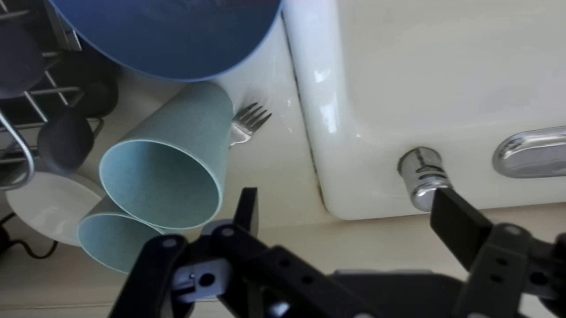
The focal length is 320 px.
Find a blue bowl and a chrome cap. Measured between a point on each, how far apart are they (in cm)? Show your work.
Blue bowl: pixel (177, 39), depth ≈ 26.8 cm
Chrome cap: pixel (423, 176), depth ≈ 31.3 cm
Gap in the image plane ≈ 25.1 cm
Depth gap = 31.3 - 26.8 = 4.5 cm
Distance = √(gap in the image plane² + depth gap²) = √(25.1² + 4.5²) = 25.5 cm
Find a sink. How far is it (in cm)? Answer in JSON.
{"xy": [322, 66], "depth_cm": 29.5}
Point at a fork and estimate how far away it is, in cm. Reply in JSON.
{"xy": [244, 126], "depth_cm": 34.6}
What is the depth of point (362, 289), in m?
0.09
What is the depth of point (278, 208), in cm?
42.9
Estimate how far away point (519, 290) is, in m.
0.08
